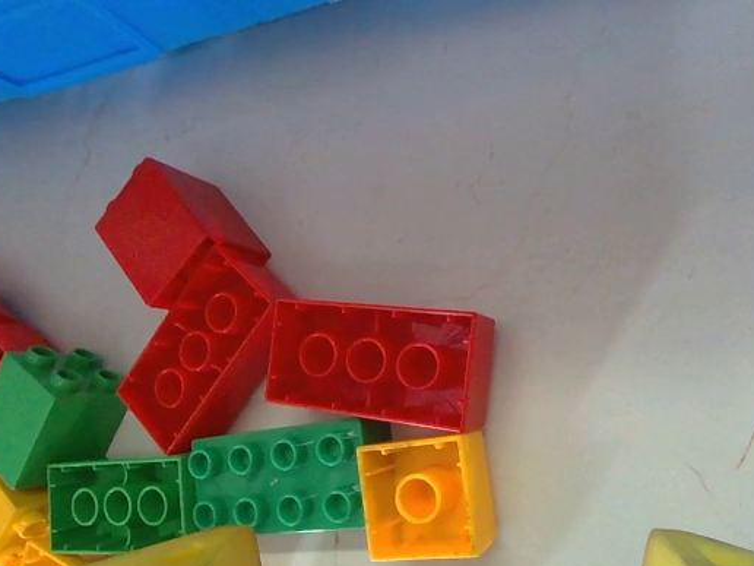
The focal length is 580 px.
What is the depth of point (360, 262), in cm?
18.8
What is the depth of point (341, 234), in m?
0.191
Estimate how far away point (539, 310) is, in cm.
16.6
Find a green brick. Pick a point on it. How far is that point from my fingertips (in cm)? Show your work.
Where the fingertips would meet: pixel (452, 556), depth ≈ 9.4 cm
Green brick: pixel (53, 408), depth ≈ 19.5 cm
Ahead = object depth - fingertip depth = 19.5 - 9.4 = 10.1 cm
Right of the fingertips ≈ -13.5 cm
Down from the fingertips ≈ -1.4 cm
Straight-line distance = sqrt(ahead^2 + right^2 + down^2) = sqrt(10.1^2 + (-13.5)^2 + (-1.4)^2) = 16.9 cm
